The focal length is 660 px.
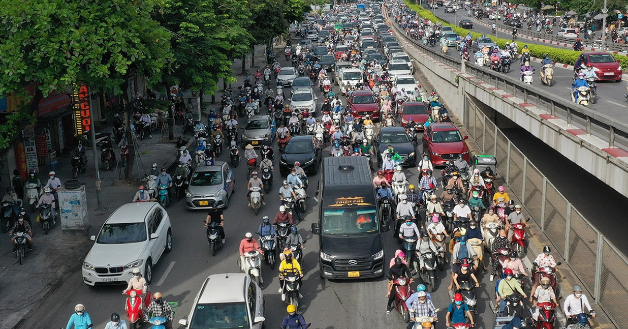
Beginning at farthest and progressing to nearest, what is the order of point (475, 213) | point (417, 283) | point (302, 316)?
point (475, 213), point (417, 283), point (302, 316)

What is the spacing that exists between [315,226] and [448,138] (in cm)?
1072

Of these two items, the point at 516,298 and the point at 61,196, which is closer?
the point at 516,298

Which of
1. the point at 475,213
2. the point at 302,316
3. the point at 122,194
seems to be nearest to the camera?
the point at 302,316

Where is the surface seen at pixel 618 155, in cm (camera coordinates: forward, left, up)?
(1439, -647, 19)

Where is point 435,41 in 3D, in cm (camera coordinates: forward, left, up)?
(6402, -1166, 1182)

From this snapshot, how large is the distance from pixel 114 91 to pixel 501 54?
2394cm

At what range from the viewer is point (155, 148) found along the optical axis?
30.9 m

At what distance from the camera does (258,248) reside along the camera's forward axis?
1565 cm

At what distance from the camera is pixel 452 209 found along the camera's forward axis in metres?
18.1

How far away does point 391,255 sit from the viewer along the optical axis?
17.3 m

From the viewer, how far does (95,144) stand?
21669mm

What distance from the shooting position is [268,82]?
4874 centimetres

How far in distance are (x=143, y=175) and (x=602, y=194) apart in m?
16.9

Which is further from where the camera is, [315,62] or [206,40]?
[315,62]

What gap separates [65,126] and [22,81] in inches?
431

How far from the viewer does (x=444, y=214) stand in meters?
18.2

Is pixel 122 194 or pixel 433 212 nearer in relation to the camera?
pixel 433 212

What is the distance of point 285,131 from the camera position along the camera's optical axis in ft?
92.8

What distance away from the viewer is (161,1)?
76.7ft

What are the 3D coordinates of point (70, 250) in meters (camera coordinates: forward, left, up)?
(18.30, 6.84, -2.43)

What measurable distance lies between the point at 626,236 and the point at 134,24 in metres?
15.3

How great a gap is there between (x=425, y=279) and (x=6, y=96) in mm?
15682
